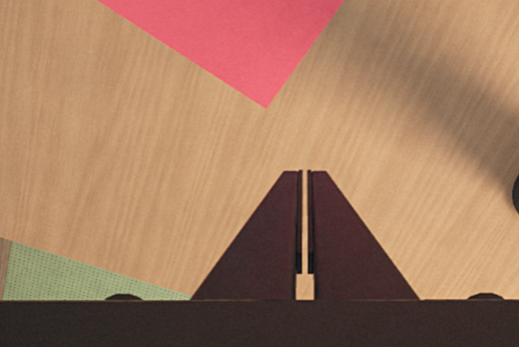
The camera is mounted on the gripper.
Should the end effector go left or right so it's aligned with pixel (503, 101)? Format: JSON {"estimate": "right"}
how far till the fingertips are even with pixel (503, 101)
(Unit: centimetres) Format: JSON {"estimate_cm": 31.8}
